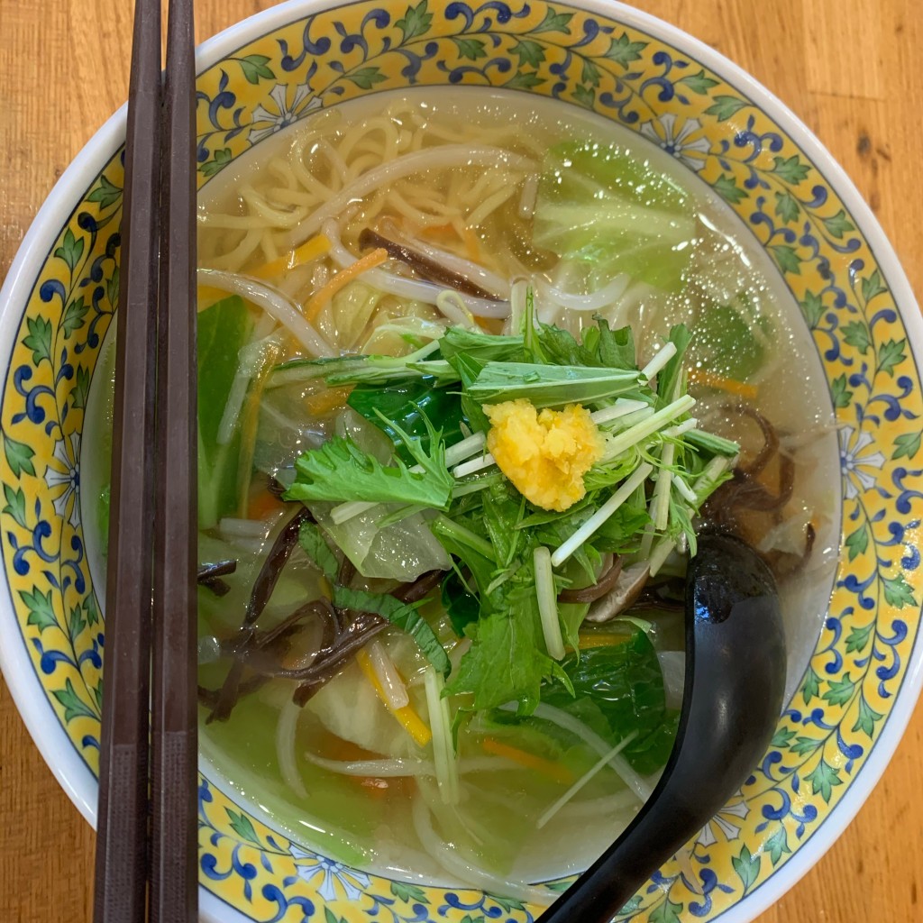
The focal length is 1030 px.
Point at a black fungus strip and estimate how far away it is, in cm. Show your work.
Pixel: (258, 608)
Endpoints: (212, 721), (302, 507)
Size in the image = sqrt((302 - 212)^2 + (721 - 507)^2) = 232 px
Physical size: about 5.4 cm
Depth = focal length * physical size / size in the image = 1030 * 5.4 / 232 = 24.0 cm
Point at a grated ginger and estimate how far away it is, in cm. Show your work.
Pixel: (543, 451)
Endpoints: (485, 406), (585, 488)
Size in the image = sqrt((585 - 485)^2 + (488 - 406)^2) = 129 px
Physical size: about 2.7 cm
Depth = focal length * physical size / size in the image = 1030 * 2.7 / 129 = 21.6 cm
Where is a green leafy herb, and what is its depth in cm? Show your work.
Pixel: (549, 384)
Endpoints: (468, 386), (636, 384)
Size in the image = sqrt((636 - 468)^2 + (386 - 384)^2) = 168 px
Physical size: about 3.6 cm
Depth = focal length * physical size / size in the image = 1030 * 3.6 / 168 = 22.1 cm
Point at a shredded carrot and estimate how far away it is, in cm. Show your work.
Pixel: (397, 713)
Endpoints: (355, 655), (427, 743)
Size in the image = sqrt((427 - 355)^2 + (743 - 655)^2) = 114 px
Physical size: about 2.7 cm
Depth = focal length * physical size / size in the image = 1030 * 2.7 / 114 = 24.4 cm
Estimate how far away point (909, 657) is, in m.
0.242
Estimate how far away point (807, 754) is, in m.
0.245
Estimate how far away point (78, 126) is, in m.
0.251
